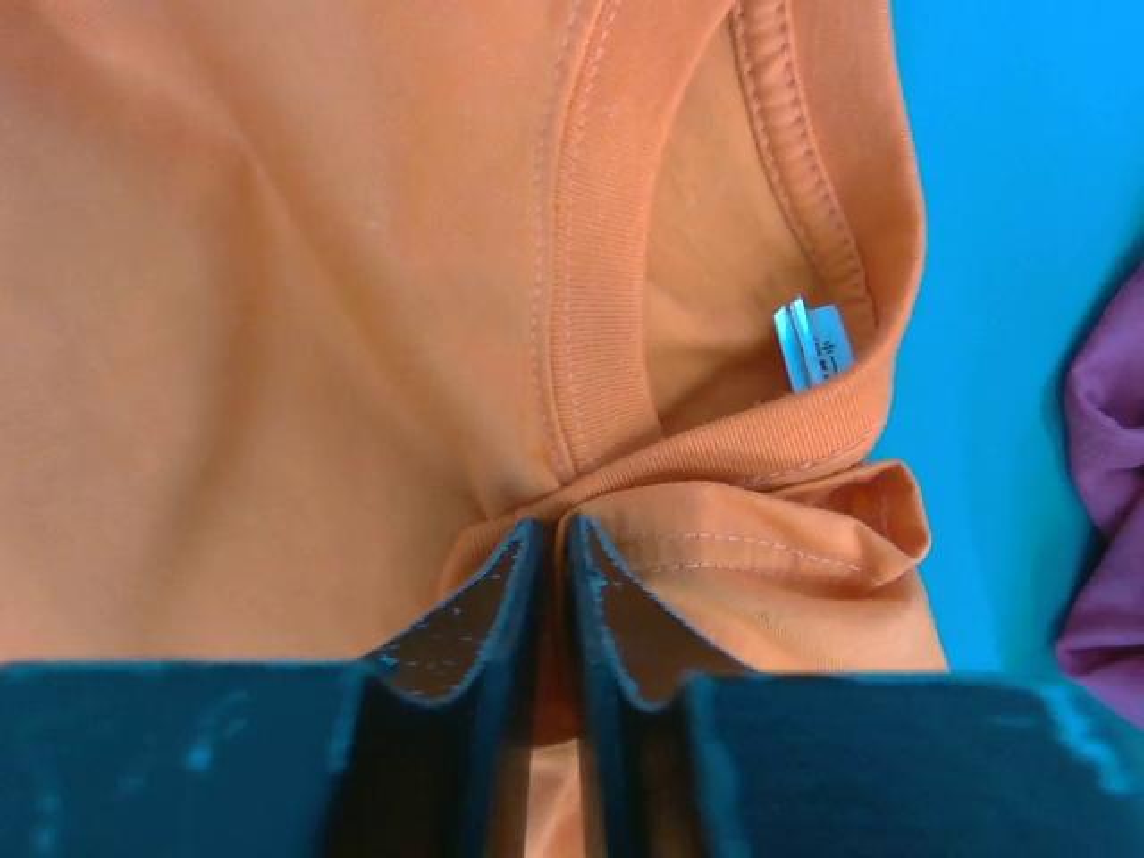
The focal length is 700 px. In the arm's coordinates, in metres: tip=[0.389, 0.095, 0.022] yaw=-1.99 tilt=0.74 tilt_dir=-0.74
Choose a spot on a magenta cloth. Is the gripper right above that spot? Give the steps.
Magenta cloth: pixel (1101, 639)
Going straight down, the gripper lands at: (554, 529)
Gap right in the picture ~ 0.168 m
Gap up in the picture ~ -0.048 m
Picture right, in the arm's axes = (cos(yaw), sin(yaw)) = (cos(-1.99), sin(-1.99)) = (-0.407, -0.913)
Picture up, in the arm's axes = (-sin(yaw), cos(yaw)) = (0.913, -0.407)
Move = gap right * picture right + gap up * picture up = 0.168 * (-0.407, -0.913) + (-0.048) * (0.913, -0.407) = (-0.112, -0.134) m
Target = tip + move = (0.389, 0.095) + (-0.112, -0.134) = (0.277, -0.039) m
Distance to move = sqrt((-0.112)**2 + (-0.134)**2) = 0.175 m
Lined up (within 0.02 m)? 0.175 >= 0.02, so no
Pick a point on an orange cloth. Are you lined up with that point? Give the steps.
Orange cloth: pixel (376, 285)
Going straight down, the gripper lands at: (554, 529)
Gap right in the picture ~ -0.034 m
Gap up in the picture ~ 0.050 m
Picture right, in the arm's axes = (cos(yaw), sin(yaw)) = (cos(-1.99), sin(-1.99)) = (-0.407, -0.913)
Picture up, in the arm's axes = (-sin(yaw), cos(yaw)) = (0.913, -0.407)
Move = gap right * picture right + gap up * picture up = -0.034 * (-0.407, -0.913) + 0.050 * (0.913, -0.407) = (0.059, 0.011) m
Target = tip + move = (0.389, 0.095) + (0.059, 0.011) = (0.448, 0.106) m
Distance to move = sqrt(0.059**2 + 0.011**2) = 0.060 m
Lined up (within 0.02 m)? 0.060 >= 0.02, so no
